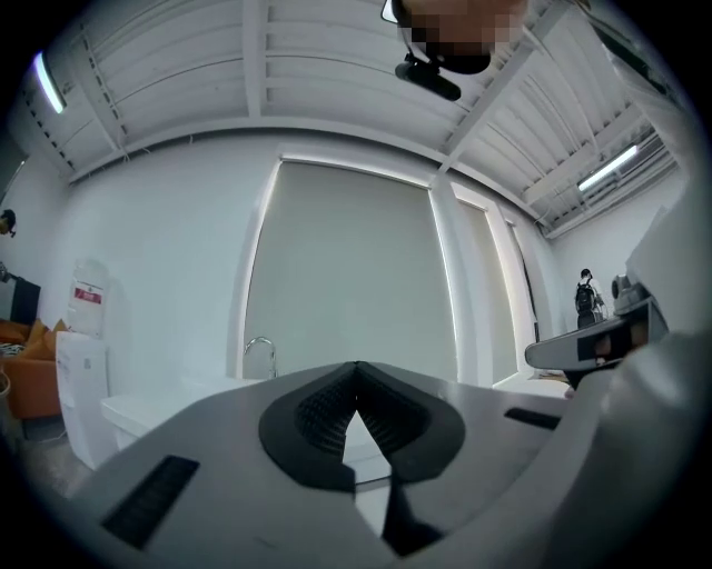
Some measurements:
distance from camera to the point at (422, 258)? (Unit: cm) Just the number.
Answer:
133.6
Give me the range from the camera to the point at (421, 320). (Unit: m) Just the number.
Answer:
1.169
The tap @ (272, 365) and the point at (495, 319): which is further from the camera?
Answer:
point at (495, 319)
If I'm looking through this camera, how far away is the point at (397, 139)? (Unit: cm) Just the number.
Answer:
124.9
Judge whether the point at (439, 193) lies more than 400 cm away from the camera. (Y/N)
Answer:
N
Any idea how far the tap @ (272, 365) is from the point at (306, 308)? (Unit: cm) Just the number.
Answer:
40.1
